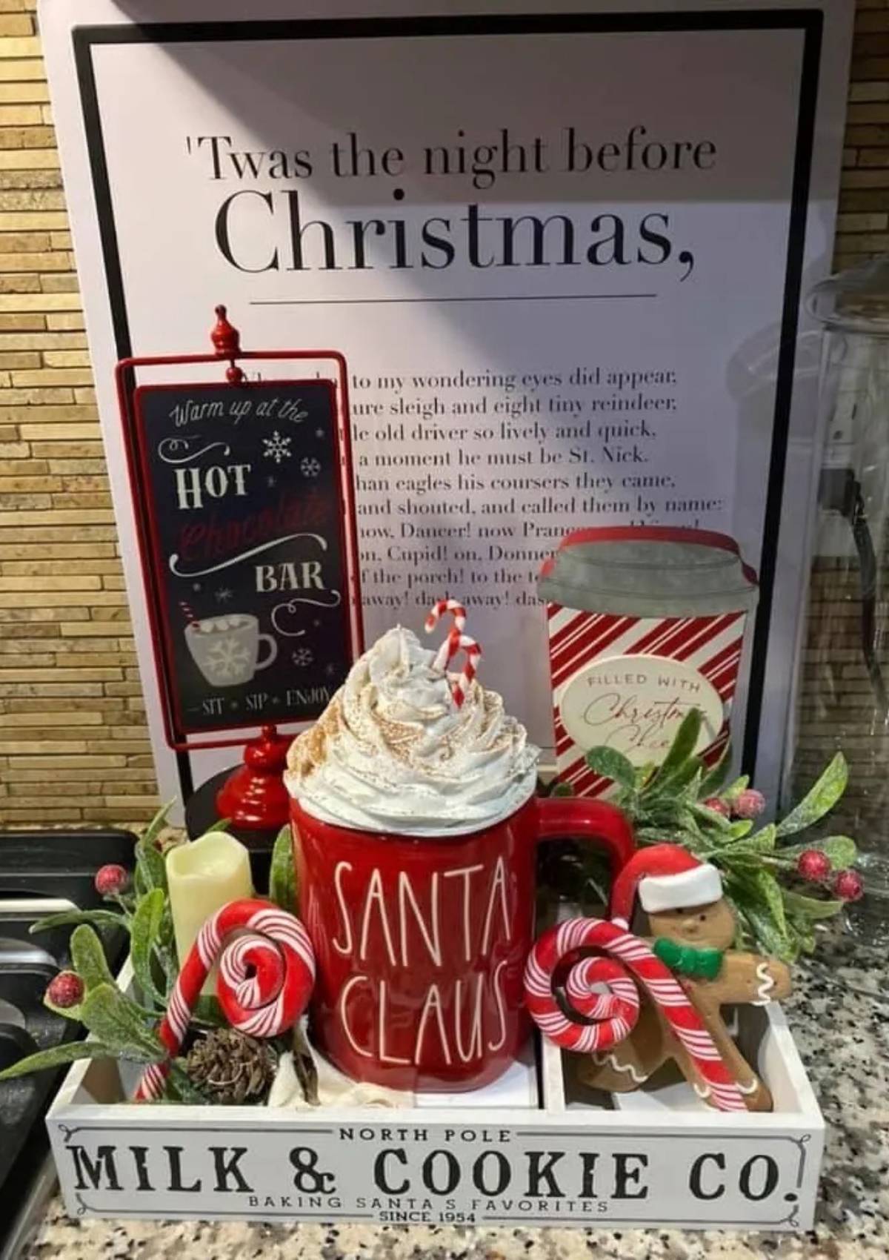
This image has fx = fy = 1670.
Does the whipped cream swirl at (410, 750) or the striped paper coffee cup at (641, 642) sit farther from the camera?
The striped paper coffee cup sits farther back.
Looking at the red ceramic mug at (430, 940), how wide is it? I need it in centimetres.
About 13.2cm, judging by the image.
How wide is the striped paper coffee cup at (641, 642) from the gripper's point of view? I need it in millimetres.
Looks like 101mm.
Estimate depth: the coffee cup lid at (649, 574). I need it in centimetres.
I'd say 78.3cm.
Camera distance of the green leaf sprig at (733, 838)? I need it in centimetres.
Close to 70.5cm.
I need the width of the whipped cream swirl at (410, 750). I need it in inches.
3.6in
